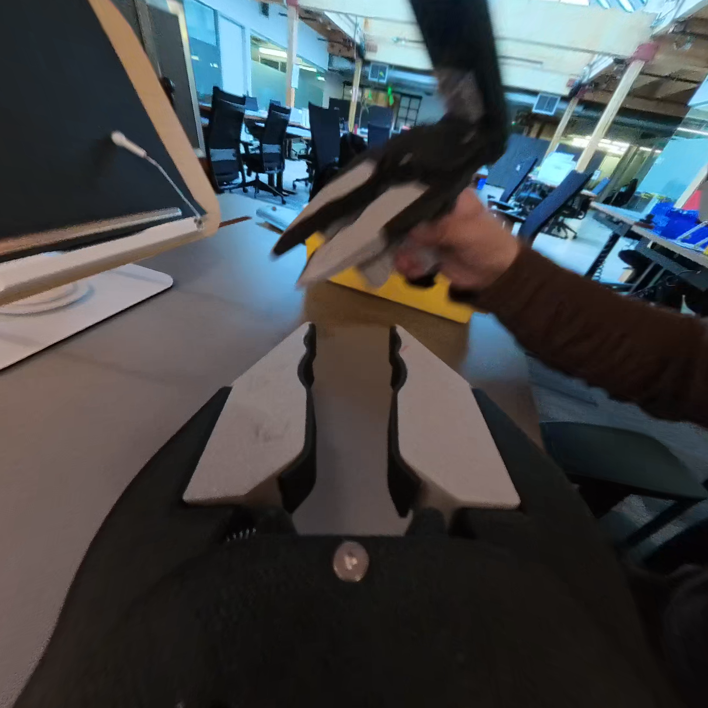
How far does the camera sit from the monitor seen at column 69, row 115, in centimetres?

24.3 cm

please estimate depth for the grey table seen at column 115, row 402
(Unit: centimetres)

23.6 cm

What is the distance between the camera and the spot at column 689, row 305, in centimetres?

186.9 cm

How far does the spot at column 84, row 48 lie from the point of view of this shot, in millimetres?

262 mm

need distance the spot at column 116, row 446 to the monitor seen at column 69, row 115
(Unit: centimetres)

27.1 cm

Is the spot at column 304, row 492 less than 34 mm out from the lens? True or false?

false

